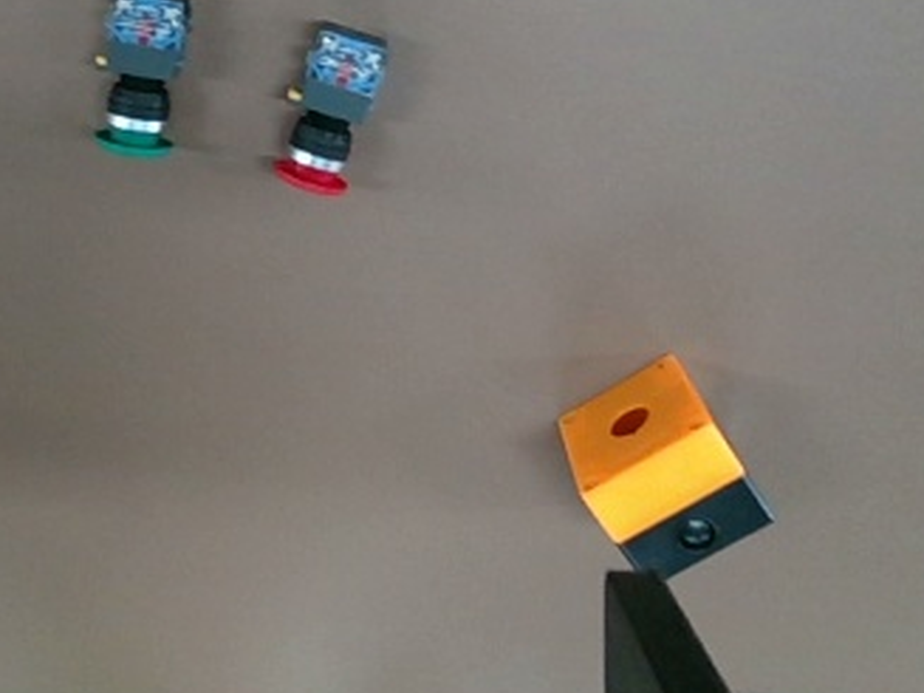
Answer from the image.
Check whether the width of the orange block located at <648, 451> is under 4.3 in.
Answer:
yes
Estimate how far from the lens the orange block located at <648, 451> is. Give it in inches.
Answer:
20.3
